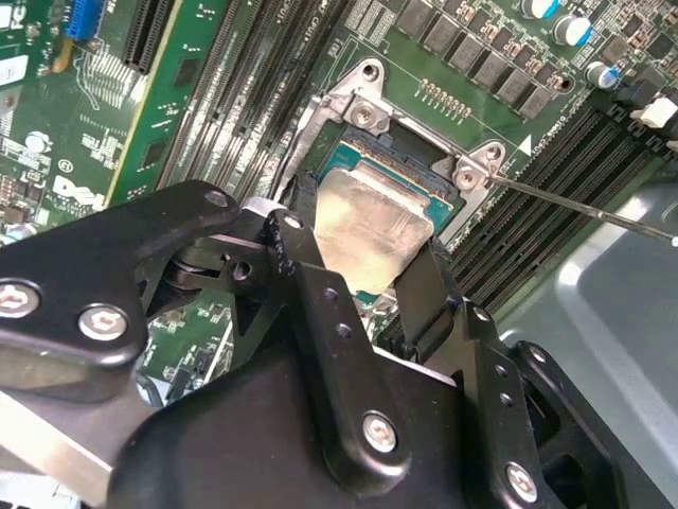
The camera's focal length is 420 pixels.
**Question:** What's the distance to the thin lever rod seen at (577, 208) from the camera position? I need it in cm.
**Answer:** Close to 12.0 centimetres.

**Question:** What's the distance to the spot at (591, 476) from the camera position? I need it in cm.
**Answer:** Close to 8.6 centimetres.

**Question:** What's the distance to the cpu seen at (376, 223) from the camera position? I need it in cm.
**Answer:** Close to 14.3 centimetres.

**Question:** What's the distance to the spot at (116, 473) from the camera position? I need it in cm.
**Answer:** Close to 5.2 centimetres.

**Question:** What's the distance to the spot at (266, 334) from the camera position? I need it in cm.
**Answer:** Close to 9.3 centimetres.

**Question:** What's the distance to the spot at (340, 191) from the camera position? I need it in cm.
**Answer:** Close to 13.7 centimetres.

